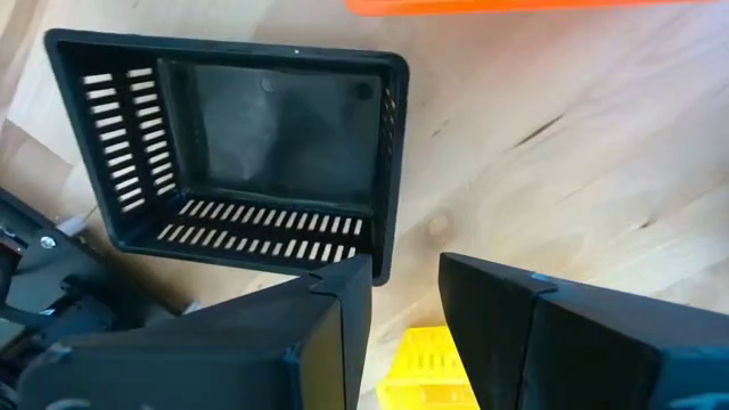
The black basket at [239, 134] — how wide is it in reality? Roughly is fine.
about 16 cm

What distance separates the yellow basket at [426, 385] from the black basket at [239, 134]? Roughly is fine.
about 19 cm

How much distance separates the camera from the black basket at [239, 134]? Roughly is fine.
about 22 cm

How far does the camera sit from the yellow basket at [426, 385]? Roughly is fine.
about 22 cm

